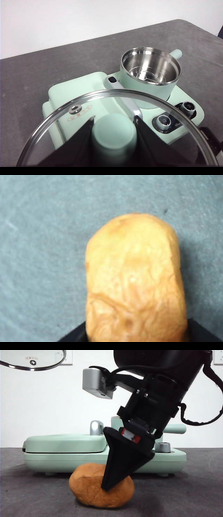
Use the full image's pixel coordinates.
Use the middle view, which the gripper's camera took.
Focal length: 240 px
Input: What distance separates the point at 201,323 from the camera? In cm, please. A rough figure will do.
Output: In camera coordinates, the point at 201,323 has a depth of 14 cm.
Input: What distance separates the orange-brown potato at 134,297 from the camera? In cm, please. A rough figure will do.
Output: In camera coordinates, the orange-brown potato at 134,297 has a depth of 10 cm.
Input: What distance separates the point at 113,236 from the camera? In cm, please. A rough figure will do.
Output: In camera coordinates, the point at 113,236 has a depth of 11 cm.
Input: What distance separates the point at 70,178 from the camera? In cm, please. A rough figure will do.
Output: In camera coordinates, the point at 70,178 has a depth of 17 cm.
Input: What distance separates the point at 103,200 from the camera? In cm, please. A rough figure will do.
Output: In camera coordinates, the point at 103,200 has a depth of 16 cm.
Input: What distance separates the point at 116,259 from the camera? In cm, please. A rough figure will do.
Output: In camera coordinates, the point at 116,259 has a depth of 10 cm.
